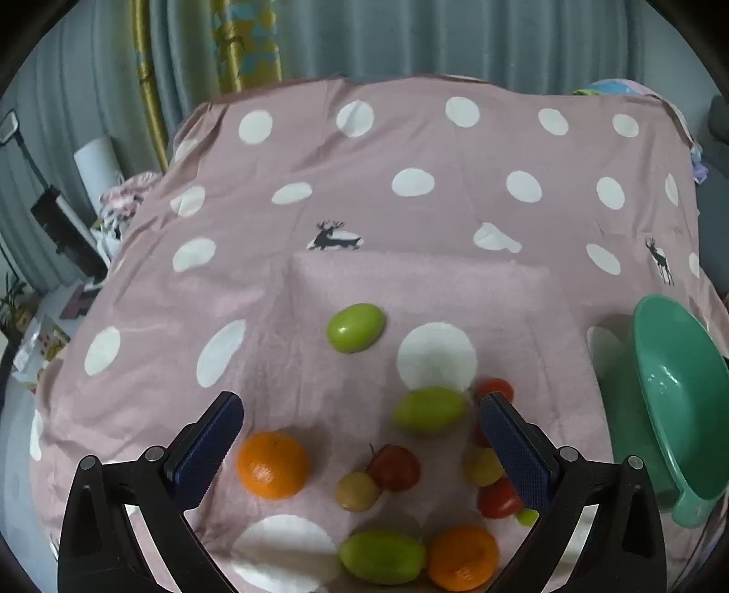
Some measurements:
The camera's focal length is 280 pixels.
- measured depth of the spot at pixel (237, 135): 42.1 cm
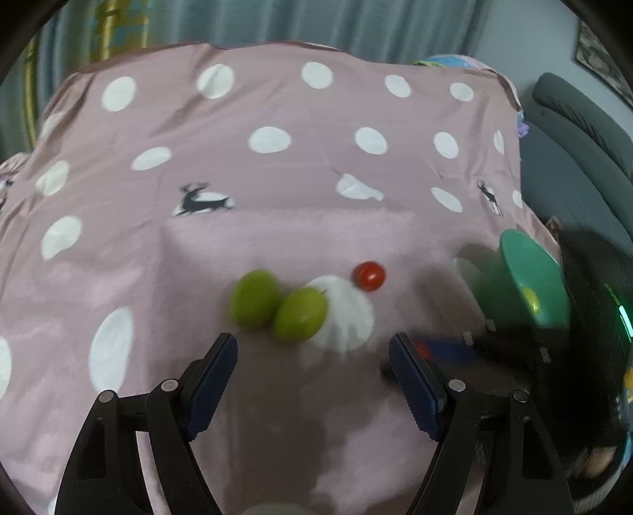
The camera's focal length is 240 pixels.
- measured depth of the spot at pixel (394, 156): 42.5 cm
